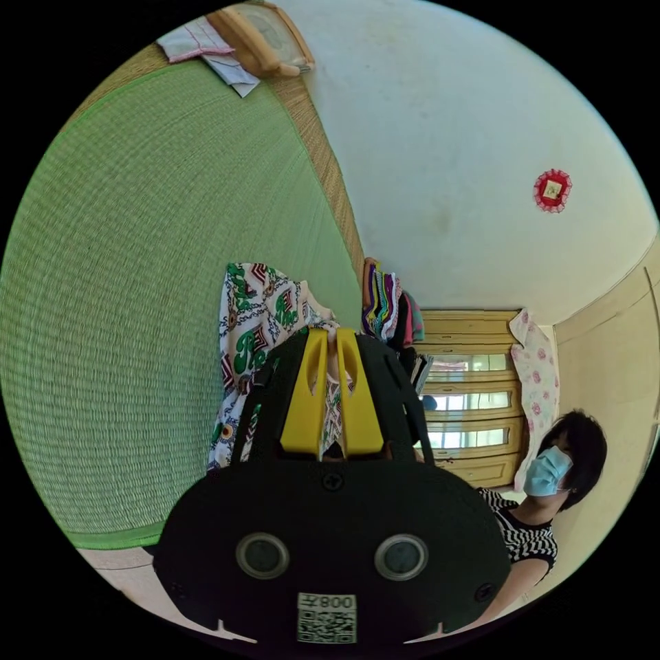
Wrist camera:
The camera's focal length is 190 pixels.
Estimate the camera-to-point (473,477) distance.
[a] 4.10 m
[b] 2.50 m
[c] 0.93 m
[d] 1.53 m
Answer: [b]
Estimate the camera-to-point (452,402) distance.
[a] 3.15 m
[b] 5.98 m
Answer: [a]
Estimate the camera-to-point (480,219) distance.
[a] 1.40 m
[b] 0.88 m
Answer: [a]
